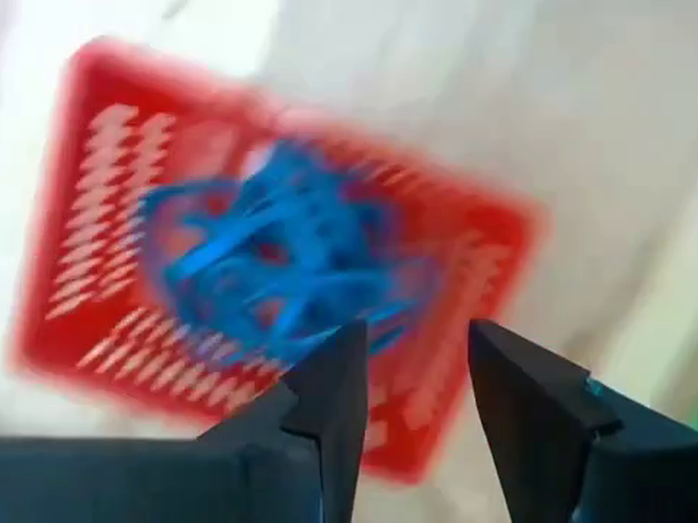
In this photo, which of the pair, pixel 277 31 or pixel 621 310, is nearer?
pixel 277 31

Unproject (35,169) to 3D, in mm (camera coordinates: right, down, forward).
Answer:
(-132, -39, 206)

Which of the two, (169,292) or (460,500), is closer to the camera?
(169,292)

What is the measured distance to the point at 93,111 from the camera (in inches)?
6.02

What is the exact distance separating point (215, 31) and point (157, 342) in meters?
0.129

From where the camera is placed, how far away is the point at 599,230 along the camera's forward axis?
8.25 inches

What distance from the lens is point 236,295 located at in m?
0.193

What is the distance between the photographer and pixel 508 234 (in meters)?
0.161

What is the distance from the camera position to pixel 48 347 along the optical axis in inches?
6.69

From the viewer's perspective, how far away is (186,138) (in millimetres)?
199

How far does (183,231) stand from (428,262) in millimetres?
107

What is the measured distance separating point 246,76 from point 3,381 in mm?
184

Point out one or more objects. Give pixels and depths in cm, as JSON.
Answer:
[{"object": "red basket", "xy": [96, 189], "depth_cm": 16.9}]

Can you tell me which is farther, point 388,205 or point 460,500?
point 460,500

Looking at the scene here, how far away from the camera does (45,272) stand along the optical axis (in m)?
0.160

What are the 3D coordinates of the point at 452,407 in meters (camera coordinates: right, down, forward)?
(0.038, 0.053, 0.167)

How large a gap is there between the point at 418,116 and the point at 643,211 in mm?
113

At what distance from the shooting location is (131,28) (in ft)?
0.628
